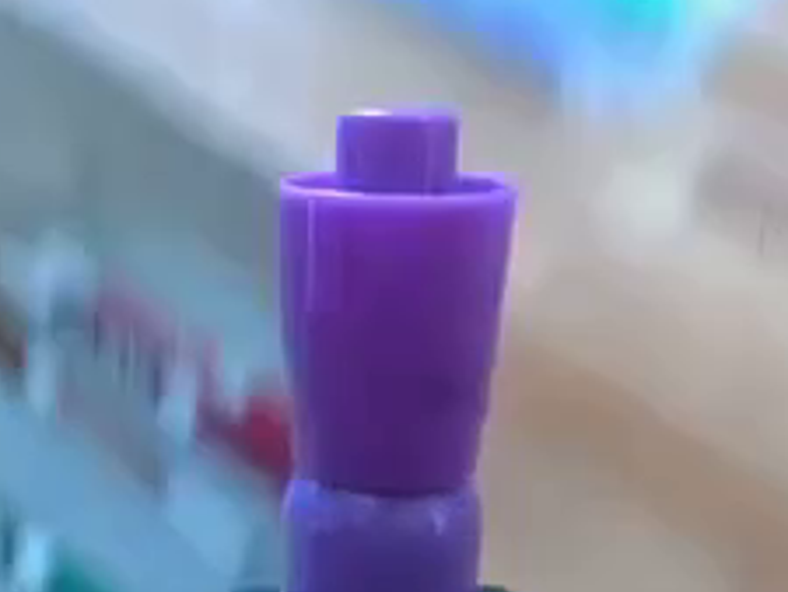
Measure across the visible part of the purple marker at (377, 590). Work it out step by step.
Physical size ≈ 1.4 cm
Edge pixels: (288, 590), (471, 590)
Size in the image = 471 - 288 = 183 px
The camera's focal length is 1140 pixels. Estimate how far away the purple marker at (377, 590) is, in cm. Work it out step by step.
Distance from the camera = focal length · physical size / size in the image = 1140 · 1.4 / 183 = 8.7 cm
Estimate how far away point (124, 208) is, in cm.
36.8
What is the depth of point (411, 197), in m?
0.082
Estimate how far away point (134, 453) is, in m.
0.335
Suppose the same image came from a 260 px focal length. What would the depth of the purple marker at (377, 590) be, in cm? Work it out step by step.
Distance from the camera = focal length · physical size / size in the image = 260 · 1.4 / 183 = 2.0 cm
